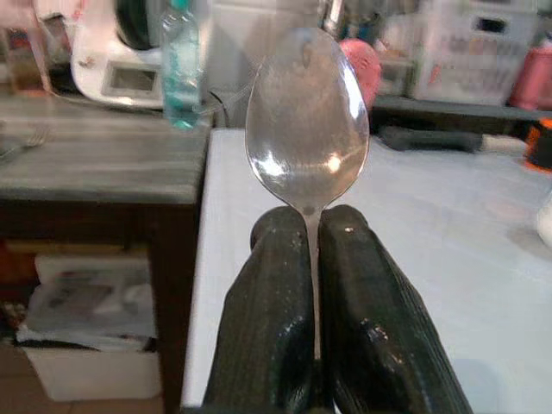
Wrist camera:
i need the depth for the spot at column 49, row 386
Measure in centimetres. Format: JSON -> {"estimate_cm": 85.9}
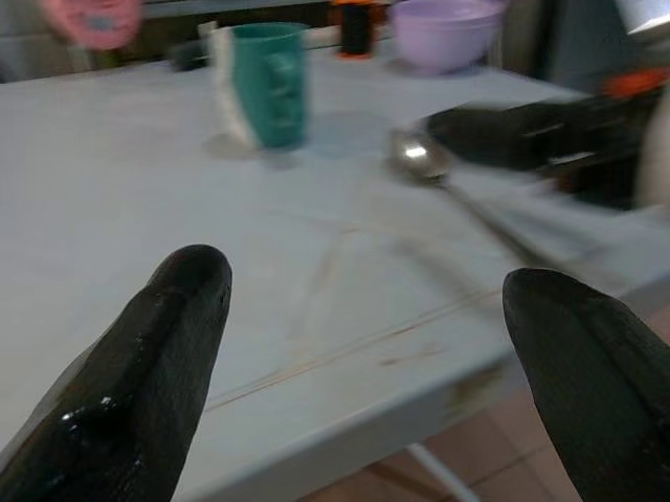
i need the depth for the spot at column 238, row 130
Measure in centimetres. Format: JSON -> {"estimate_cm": 36.0}
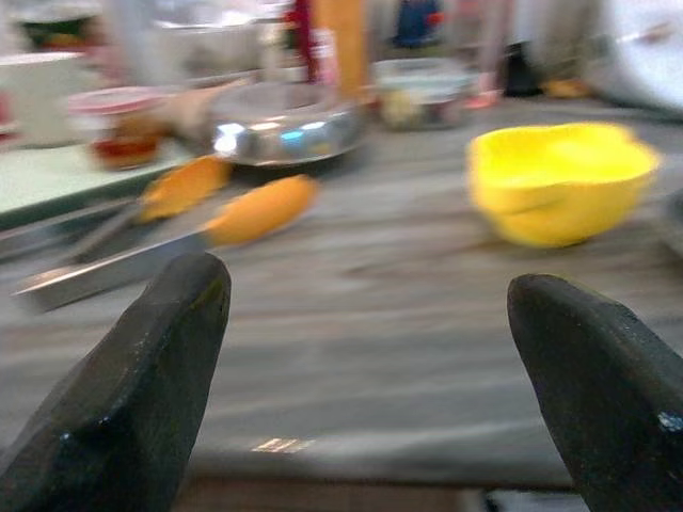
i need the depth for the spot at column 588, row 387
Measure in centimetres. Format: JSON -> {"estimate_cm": 7.2}
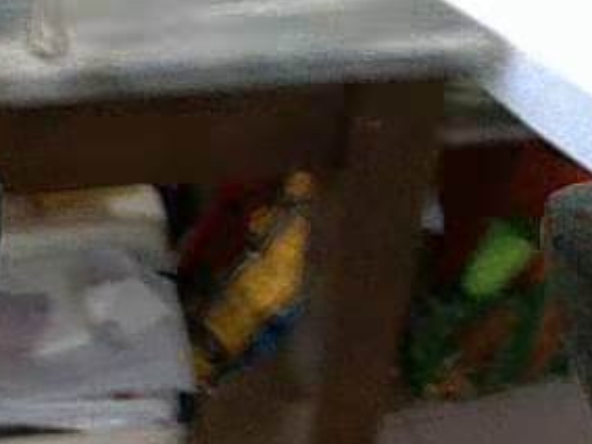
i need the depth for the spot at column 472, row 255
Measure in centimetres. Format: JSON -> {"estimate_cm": 108.7}
